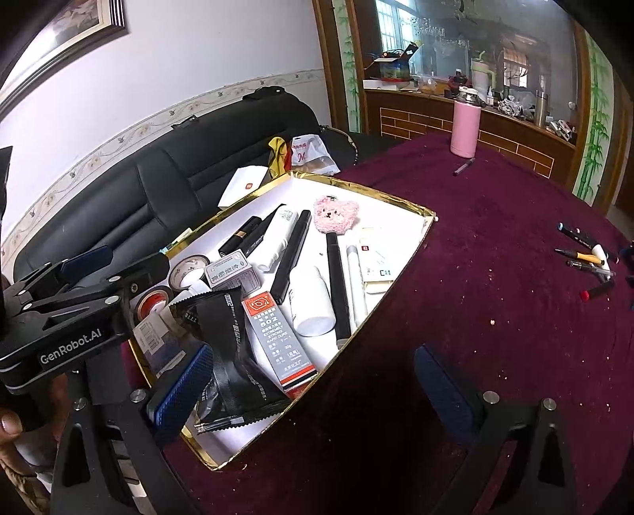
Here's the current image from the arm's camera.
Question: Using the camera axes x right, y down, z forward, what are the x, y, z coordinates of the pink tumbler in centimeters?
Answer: (34.9, -37.3, 37.0)

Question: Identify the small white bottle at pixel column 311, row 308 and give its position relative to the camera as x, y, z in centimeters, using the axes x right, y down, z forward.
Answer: (-0.1, 2.8, 19.3)

